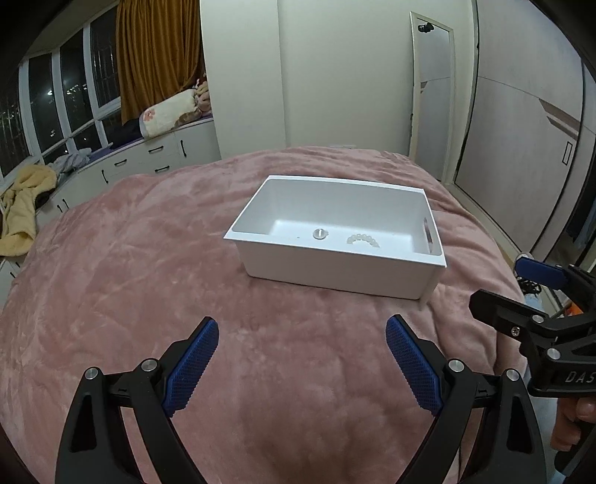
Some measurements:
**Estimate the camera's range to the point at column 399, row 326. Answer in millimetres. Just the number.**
100

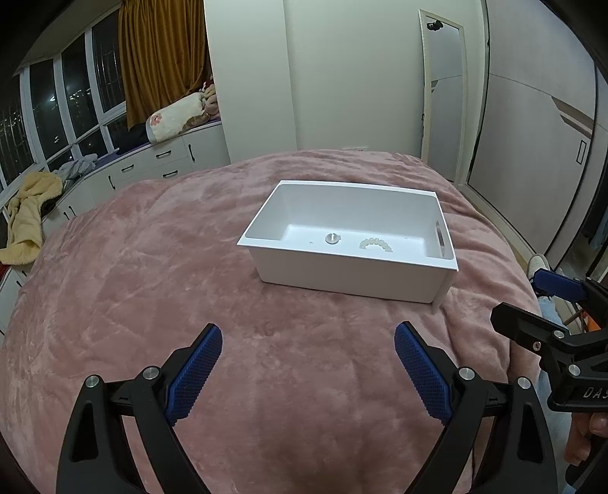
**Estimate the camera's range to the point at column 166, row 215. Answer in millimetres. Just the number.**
529

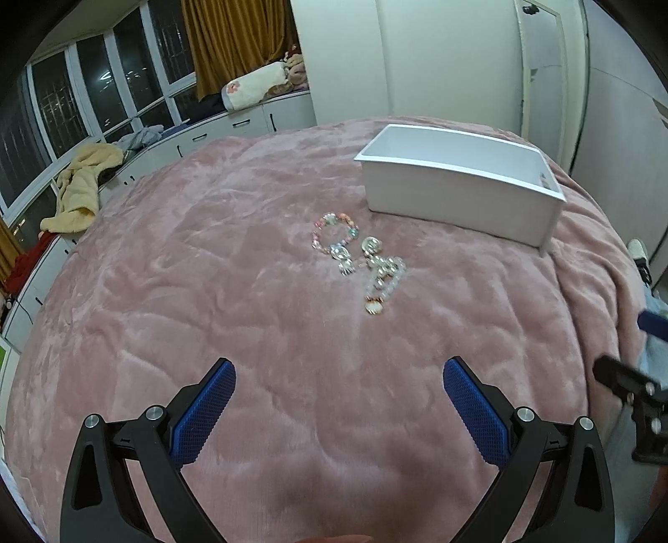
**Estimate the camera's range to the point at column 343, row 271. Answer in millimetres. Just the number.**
323

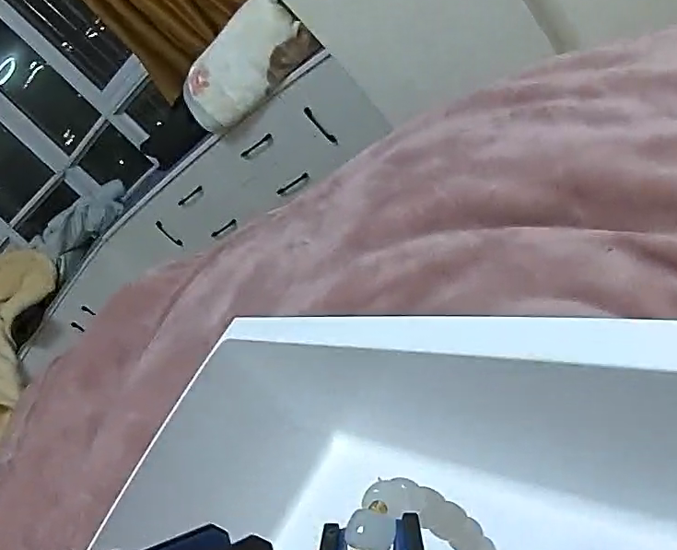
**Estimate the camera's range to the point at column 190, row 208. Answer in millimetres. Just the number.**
1955

